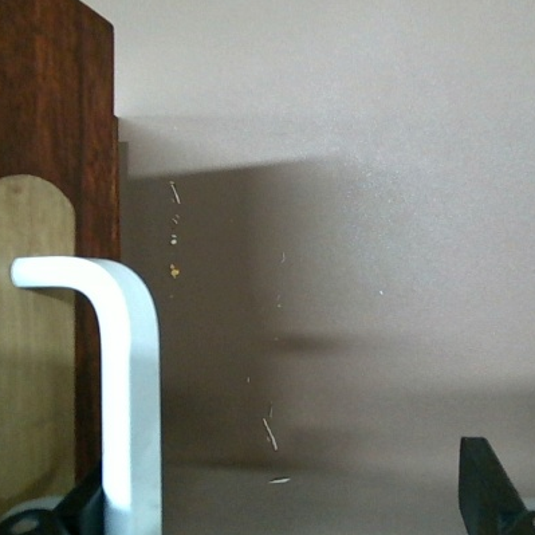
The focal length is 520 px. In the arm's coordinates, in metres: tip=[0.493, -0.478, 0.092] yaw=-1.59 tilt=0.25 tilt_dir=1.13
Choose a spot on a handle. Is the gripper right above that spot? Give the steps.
Handle: pixel (120, 296)
Where the gripper would land: (369, 375)
Error right in the image ≈ -0.027 m
Error up in the image ≈ 0.052 m
Image right, in the arm's axes = (cos(yaw), sin(yaw)) = (cos(-1.59), sin(-1.59)) = (-0.019, -1.000)
Image up, in the arm's axes = (-sin(yaw), cos(yaw)) = (1.000, -0.019)
Move = error right · image right + error up · image up = -0.027 · (-0.019, -1.000) + 0.052 · (1.000, -0.019) = (0.053, 0.026) m
New position = tip + move = (0.493, -0.478) + (0.053, 0.026) = (0.546, -0.452) m
Length of the move = √(0.053² + 0.026²) = 0.059 m
Lined up (within 0.02 m)? 0.059 ≥ 0.02, so no
